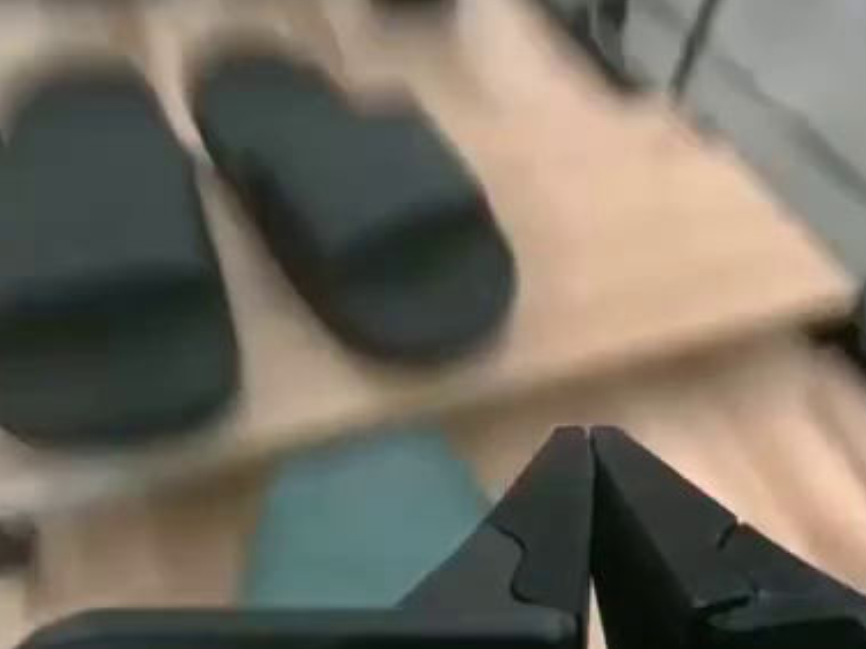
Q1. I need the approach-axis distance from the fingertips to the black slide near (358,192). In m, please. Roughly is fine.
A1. 0.21

